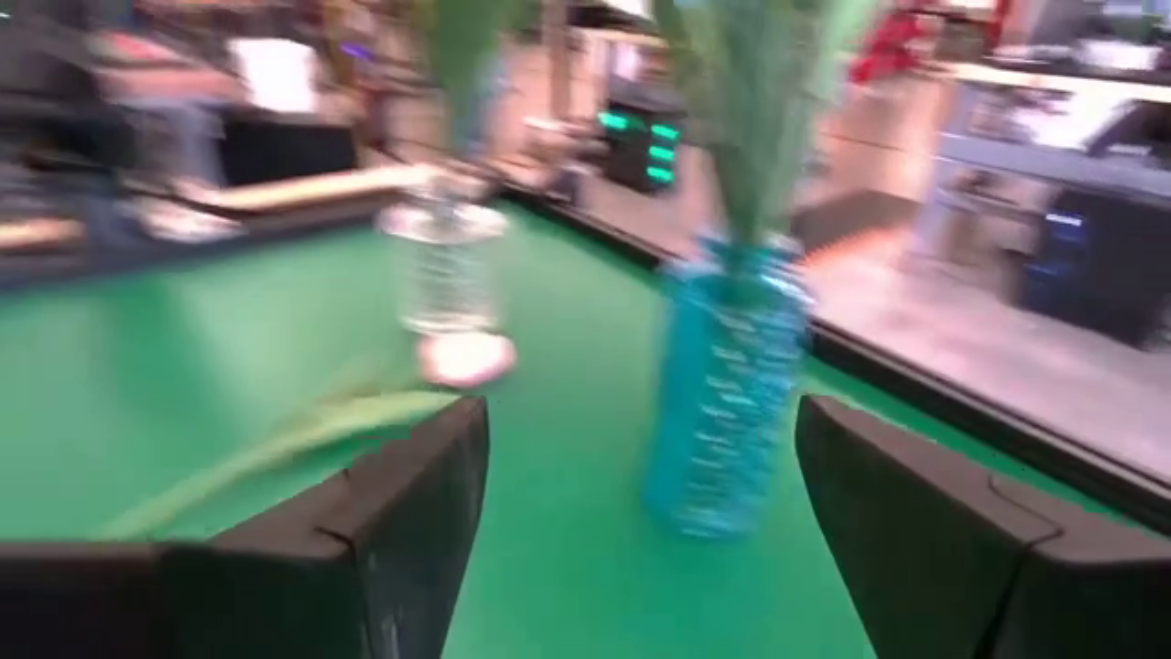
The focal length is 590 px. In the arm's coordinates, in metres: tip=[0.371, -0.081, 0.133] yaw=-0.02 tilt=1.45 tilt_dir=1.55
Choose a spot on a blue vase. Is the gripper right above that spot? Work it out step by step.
Blue vase: at (738, 323)
Where the gripper would land: below the picture
Error right in the picture ≈ 0.049 m
Error up in the picture ≈ 0.108 m
Picture right, in the arm's axes = (cos(yaw), sin(yaw)) = (cos(-0.02), sin(-0.02)) = (1.000, -0.020)
Picture up, in the arm's axes = (-sin(yaw), cos(yaw)) = (0.020, 1.000)
Move = error right · picture right + error up · picture up = 0.049 · (1.000, -0.020) + 0.108 · (0.020, 1.000) = (0.051, 0.107) m
New position = tip + move = (0.371, -0.081) + (0.051, 0.107) = (0.422, 0.026) m
Distance to move = √(0.051² + 0.107²) = 0.119 m
Lined up (within 0.02 m)? 0.119 ≥ 0.02, so no
